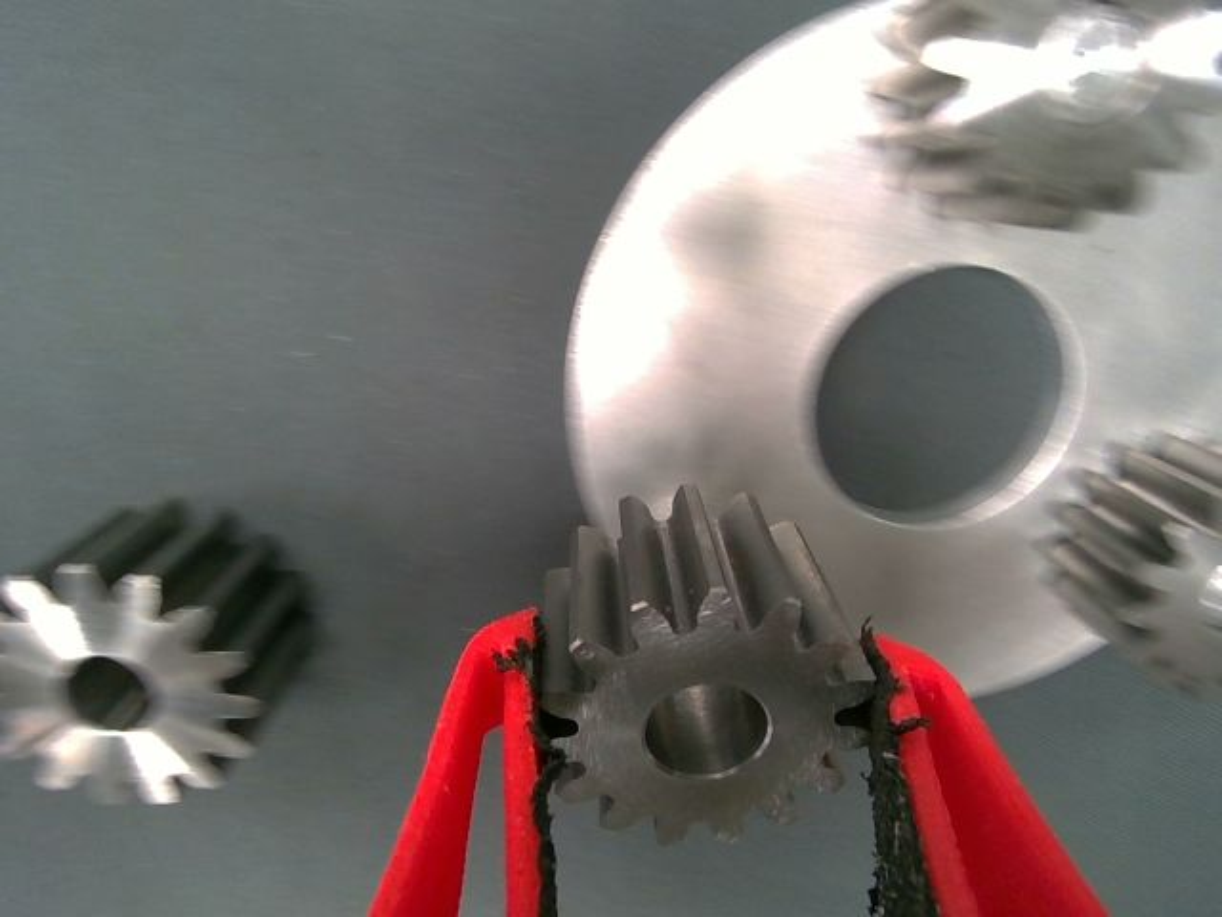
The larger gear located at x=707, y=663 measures 4 cm across.
